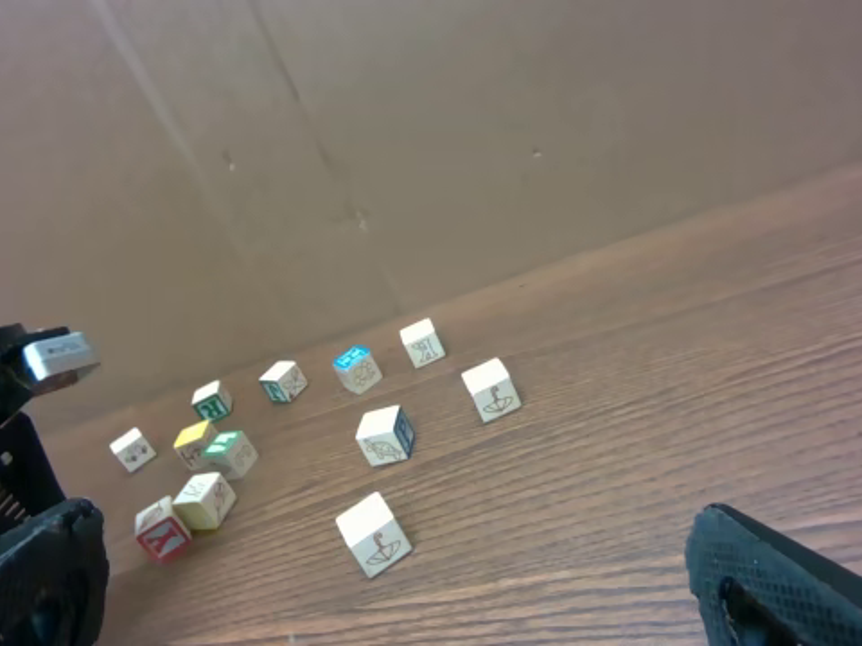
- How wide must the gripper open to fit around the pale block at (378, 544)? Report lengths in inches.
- It measures about 1.2 inches.
